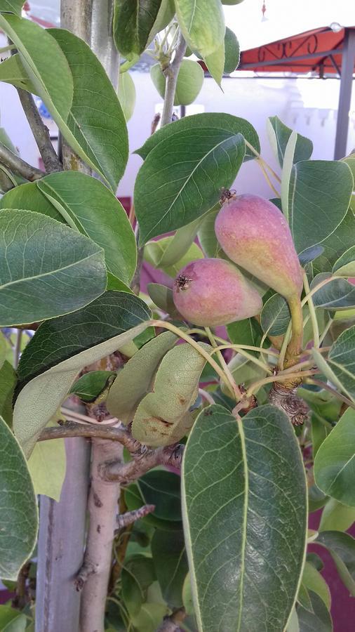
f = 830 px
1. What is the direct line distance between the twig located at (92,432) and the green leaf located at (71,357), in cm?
about 9.1 centimetres
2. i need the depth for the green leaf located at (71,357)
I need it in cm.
about 31.7 centimetres
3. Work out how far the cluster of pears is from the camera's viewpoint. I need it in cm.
about 33.6 centimetres
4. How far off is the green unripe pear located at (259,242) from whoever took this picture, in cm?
about 33.2 centimetres
